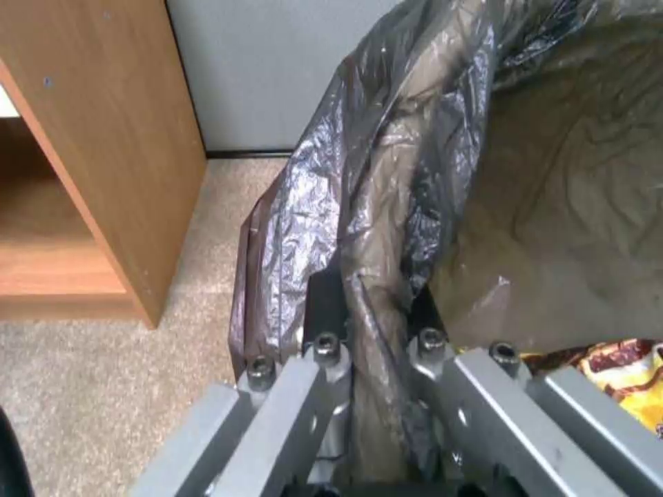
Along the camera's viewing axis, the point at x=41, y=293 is 49.2 cm out.
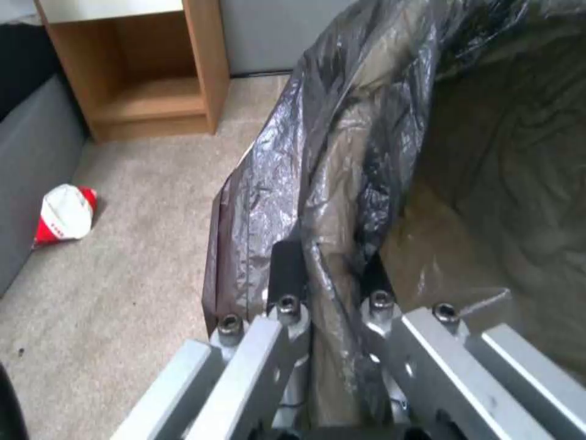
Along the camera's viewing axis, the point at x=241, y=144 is 94.9 cm out.
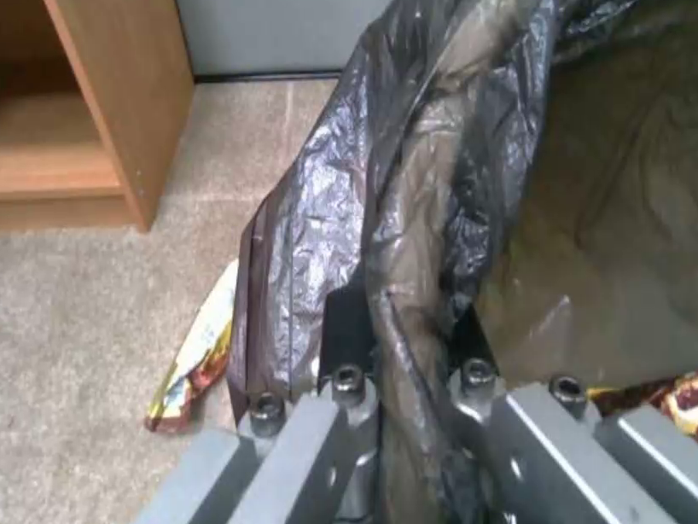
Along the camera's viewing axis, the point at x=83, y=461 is 47.9 cm out.
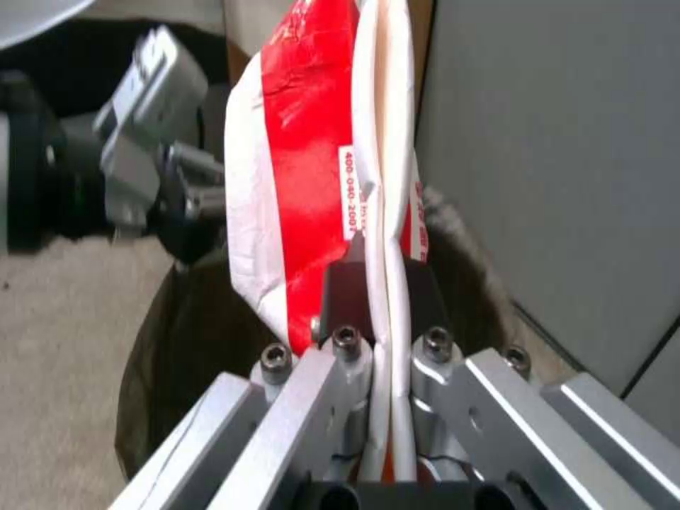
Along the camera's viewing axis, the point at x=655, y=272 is 51.5 cm out.
